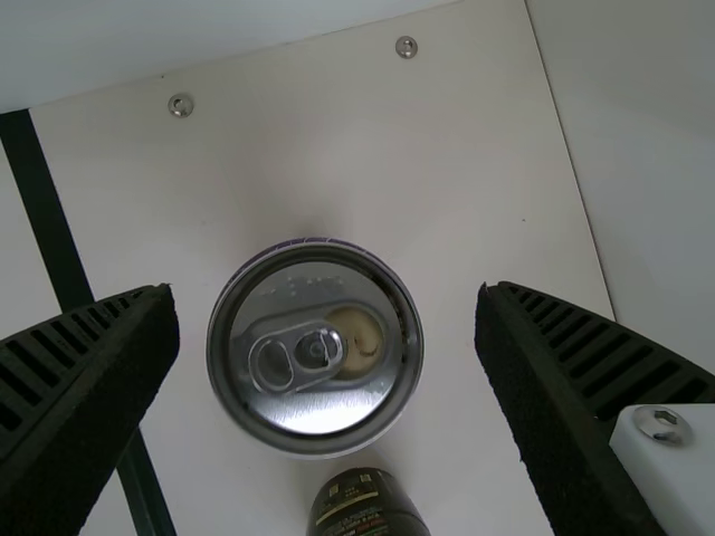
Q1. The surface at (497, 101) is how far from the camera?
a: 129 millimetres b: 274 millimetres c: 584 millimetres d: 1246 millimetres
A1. b

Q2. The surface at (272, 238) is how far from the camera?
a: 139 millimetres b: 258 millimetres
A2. b

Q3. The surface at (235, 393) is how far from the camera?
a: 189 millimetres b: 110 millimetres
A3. b

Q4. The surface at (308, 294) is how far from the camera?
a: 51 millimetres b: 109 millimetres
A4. b

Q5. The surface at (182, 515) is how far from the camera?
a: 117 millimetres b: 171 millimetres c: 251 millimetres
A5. c

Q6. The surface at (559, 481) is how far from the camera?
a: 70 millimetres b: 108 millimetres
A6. a

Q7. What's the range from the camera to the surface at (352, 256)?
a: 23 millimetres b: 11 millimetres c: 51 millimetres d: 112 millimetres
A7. d

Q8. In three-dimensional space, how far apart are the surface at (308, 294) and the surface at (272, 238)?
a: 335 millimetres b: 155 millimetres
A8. b

